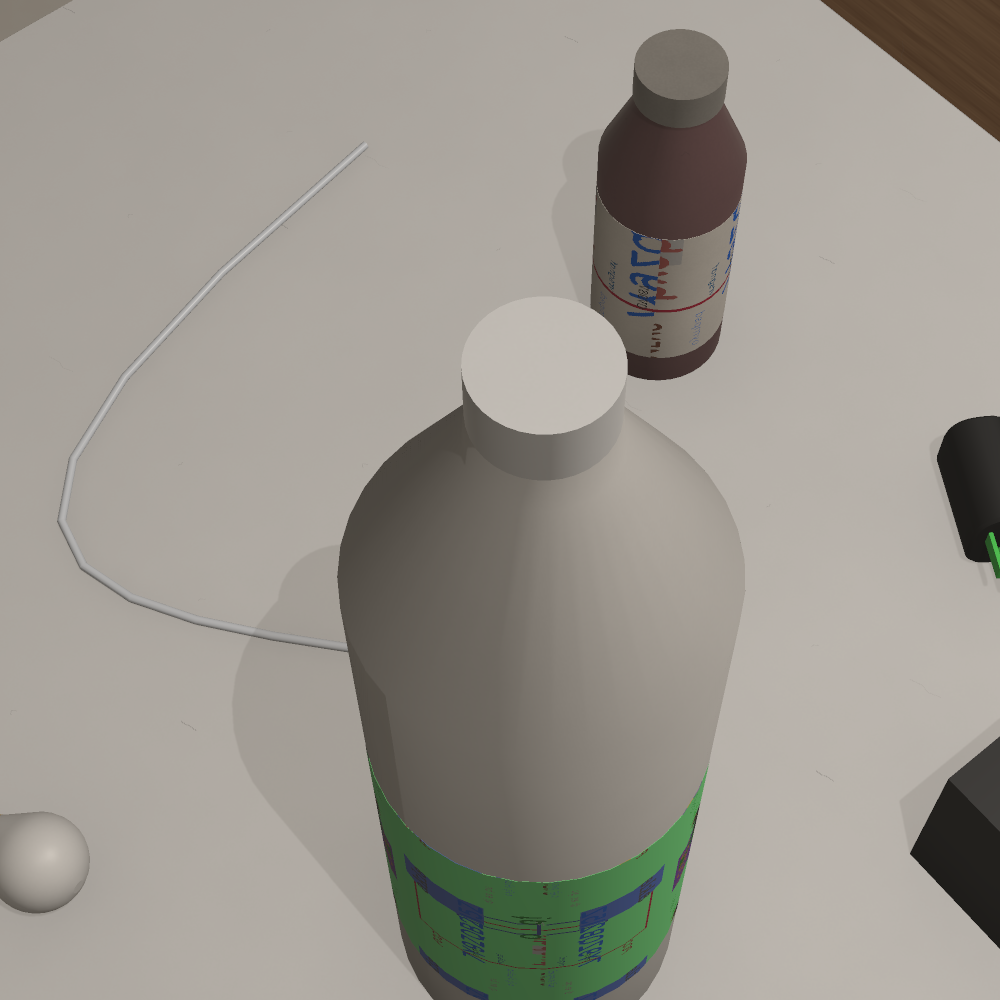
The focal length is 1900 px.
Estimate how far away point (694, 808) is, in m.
0.477
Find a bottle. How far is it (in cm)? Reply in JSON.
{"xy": [668, 207], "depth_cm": 62.5}
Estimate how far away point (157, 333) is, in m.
0.725
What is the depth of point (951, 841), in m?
0.586
